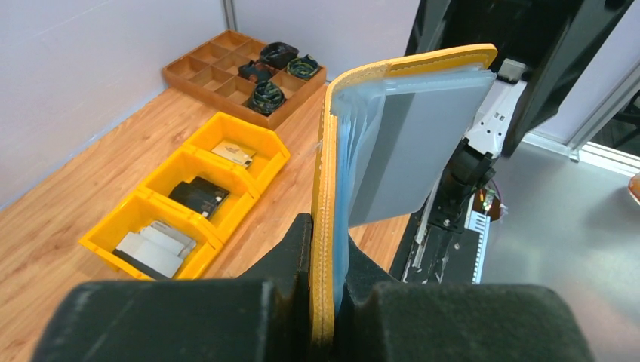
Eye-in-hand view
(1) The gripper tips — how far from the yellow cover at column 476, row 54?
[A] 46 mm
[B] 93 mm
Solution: B
